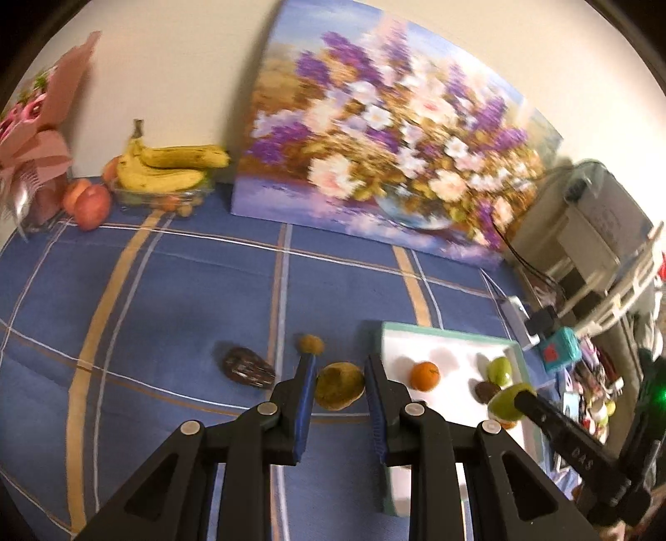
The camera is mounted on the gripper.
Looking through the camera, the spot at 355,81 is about 266 millimeters away.
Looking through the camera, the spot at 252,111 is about 278 millimeters away.
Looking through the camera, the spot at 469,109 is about 295 millimeters away.
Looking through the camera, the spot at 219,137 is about 346 millimeters away.
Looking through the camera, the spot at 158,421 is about 179 millimeters away.
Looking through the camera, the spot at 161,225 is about 317 millimeters away.
